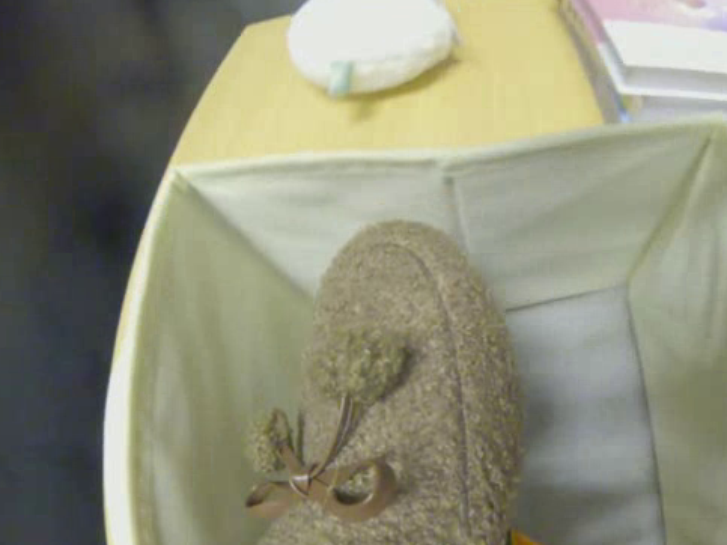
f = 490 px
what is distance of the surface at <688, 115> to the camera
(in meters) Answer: About 0.27 meters
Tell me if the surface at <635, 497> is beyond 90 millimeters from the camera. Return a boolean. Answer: True
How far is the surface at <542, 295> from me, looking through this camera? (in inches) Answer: About 10 inches
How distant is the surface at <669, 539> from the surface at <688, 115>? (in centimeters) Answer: About 31 centimeters
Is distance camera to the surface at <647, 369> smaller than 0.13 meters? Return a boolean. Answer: False
